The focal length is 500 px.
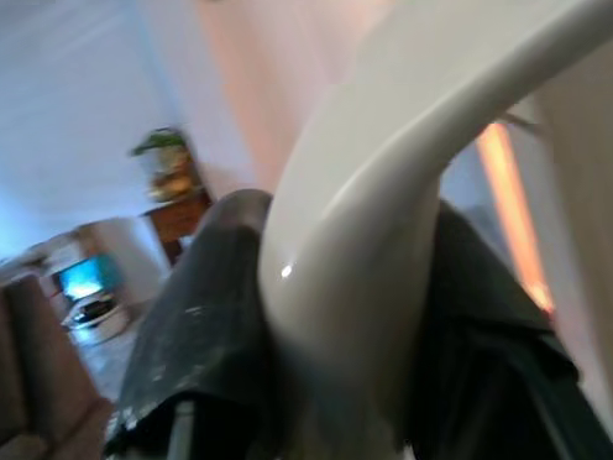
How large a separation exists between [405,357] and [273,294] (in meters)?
0.018

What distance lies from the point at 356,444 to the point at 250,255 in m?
0.028

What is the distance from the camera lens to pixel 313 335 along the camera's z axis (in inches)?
2.25

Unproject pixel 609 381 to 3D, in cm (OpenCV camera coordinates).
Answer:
(51.8, 25.9, 89.8)

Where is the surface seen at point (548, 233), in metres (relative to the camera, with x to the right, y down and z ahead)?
(0.479, 0.005, 1.026)

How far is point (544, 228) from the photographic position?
1059 millimetres

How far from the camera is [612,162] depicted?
2.561 ft

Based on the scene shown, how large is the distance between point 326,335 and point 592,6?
0.046m

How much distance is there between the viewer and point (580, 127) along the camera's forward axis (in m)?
0.774

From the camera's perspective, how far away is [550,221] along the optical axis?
0.953 meters

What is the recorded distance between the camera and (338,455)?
68 mm

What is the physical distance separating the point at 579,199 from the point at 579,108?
0.141 meters

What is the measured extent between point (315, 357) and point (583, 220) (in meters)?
0.870

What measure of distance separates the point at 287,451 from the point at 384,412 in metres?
0.015

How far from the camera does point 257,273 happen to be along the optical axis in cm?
6.3

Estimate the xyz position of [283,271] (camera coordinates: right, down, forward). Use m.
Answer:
(-0.003, 0.005, 0.056)

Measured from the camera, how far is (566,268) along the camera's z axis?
3.117ft

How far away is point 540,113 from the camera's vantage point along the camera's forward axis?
78.7 cm
